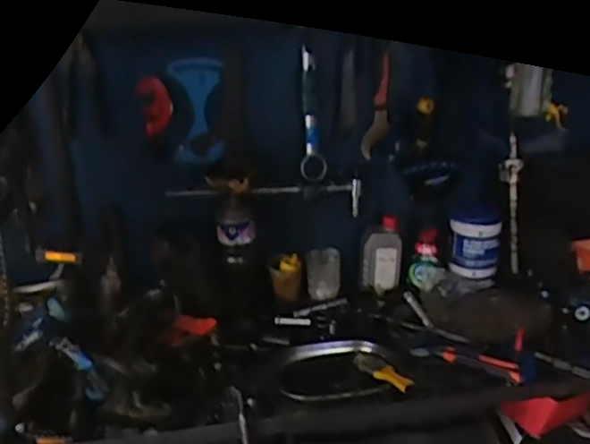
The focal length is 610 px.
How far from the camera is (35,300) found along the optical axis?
1.138 meters

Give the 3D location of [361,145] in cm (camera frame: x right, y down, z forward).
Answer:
(13.5, -15.5, 124.4)

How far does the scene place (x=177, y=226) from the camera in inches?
45.27

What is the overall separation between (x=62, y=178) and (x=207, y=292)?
13.59 inches

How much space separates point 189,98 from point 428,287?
608 mm

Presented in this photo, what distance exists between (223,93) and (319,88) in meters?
0.188

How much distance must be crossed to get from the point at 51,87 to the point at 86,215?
0.790 ft

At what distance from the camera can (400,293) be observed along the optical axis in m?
1.267

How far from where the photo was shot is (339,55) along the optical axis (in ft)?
3.832

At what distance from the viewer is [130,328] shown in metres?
1.056

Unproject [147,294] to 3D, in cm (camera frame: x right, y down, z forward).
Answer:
(-28.2, 14.0, 117.7)

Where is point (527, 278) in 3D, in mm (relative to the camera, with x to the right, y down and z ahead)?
(501, 122, 1319)

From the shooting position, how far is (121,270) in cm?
118.4

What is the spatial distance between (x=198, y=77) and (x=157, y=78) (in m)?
0.073

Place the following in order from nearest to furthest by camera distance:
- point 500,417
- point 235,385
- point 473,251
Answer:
1. point 235,385
2. point 500,417
3. point 473,251

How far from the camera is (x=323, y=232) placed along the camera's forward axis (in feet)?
4.219

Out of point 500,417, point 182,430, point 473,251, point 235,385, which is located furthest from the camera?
point 473,251

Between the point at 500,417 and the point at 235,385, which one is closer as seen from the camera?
the point at 235,385

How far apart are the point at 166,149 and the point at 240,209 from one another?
17.5cm

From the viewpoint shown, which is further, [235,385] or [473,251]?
[473,251]

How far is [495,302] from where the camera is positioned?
1.179 metres

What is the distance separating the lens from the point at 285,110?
3.872ft

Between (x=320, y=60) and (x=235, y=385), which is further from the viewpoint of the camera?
(x=320, y=60)
